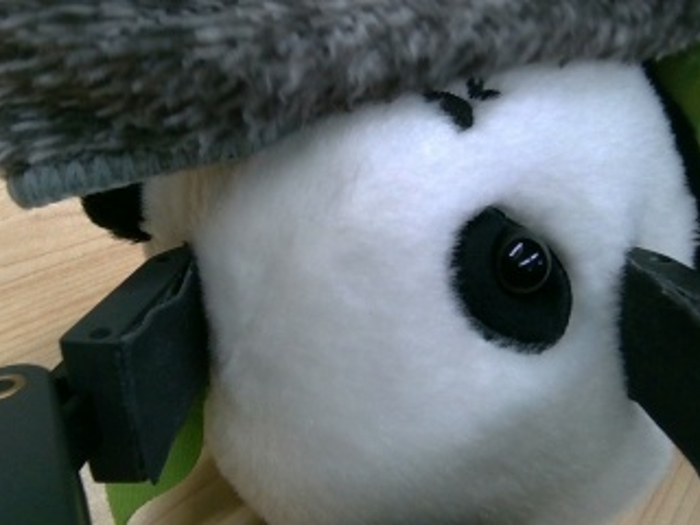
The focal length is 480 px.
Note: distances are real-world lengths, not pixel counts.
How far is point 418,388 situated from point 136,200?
0.254 feet

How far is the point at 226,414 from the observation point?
8.9 cm

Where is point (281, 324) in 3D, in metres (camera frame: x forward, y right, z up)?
(0.077, -0.011, -0.010)

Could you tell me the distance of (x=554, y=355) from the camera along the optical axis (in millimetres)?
77

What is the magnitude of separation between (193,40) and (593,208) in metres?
0.066

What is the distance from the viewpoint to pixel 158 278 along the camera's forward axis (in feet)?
0.257

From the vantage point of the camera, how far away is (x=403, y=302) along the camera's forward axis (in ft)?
0.238

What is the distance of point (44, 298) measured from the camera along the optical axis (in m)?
0.146

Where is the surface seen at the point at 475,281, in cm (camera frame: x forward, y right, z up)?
(7.4, 2.0, -0.3)

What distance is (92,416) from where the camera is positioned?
6.5 cm

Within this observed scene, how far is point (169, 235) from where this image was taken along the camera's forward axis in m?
0.098

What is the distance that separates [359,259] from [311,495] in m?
0.043

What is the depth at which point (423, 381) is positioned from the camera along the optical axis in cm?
7.4

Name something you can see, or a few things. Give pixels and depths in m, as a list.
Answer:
- black-and-white plush panda toy (372, 370): 0.074 m
- grey cloth (252, 75): 0.071 m

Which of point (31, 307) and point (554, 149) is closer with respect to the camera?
point (554, 149)

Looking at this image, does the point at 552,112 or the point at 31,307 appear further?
the point at 31,307
